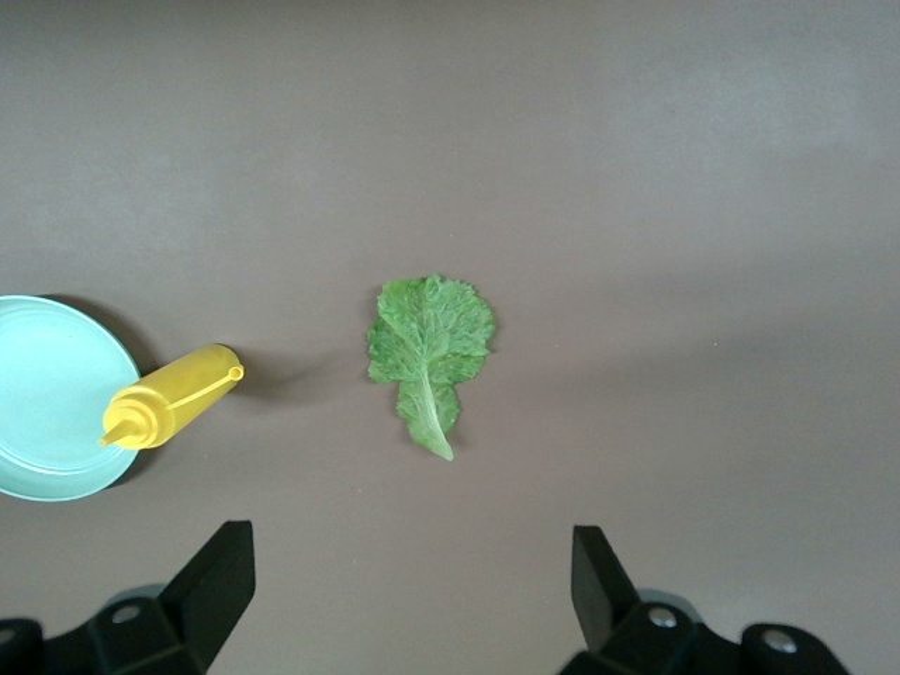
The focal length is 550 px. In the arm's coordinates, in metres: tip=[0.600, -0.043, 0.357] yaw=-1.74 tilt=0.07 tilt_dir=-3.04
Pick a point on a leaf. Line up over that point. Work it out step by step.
Leaf: at (432, 329)
Going straight down, the gripper lands at: (430, 337)
Gap right in the image ≈ 0.001 m
Gap up in the image ≈ 0.006 m
Image right, in the arm's axes = (cos(yaw), sin(yaw)) = (cos(-1.74), sin(-1.74)) = (-0.168, -0.986)
Image up, in the arm's axes = (-sin(yaw), cos(yaw)) = (0.986, -0.168)
Move = gap right × image right + gap up × image up = 0.001 × (-0.168, -0.986) + 0.006 × (0.986, -0.168) = (0.006, -0.002) m
New position = tip + move = (0.600, -0.043) + (0.006, -0.002) = (0.606, -0.045) m
Length of the move = √(0.006² + (-0.002)²) = 0.006 m
Lined up to begin with (within 0.02 m)? 0.006 < 0.02, so yes
